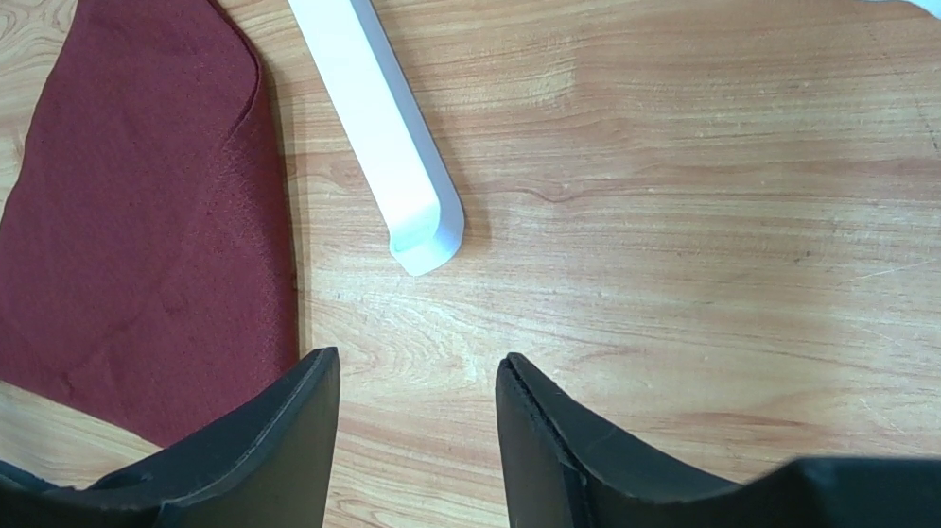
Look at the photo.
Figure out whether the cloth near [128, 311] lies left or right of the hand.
Left.

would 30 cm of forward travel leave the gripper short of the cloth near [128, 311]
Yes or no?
No.

